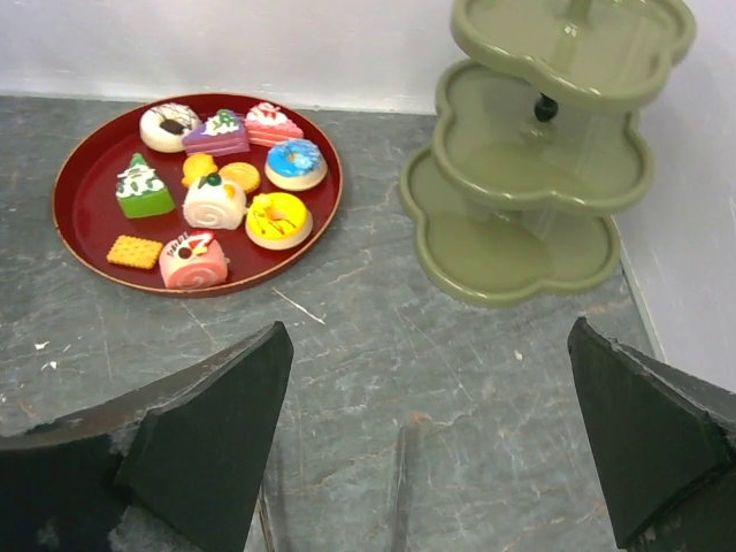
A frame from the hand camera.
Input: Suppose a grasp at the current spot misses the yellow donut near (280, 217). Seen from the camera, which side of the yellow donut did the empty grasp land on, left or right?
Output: right
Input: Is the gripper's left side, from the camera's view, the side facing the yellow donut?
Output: yes
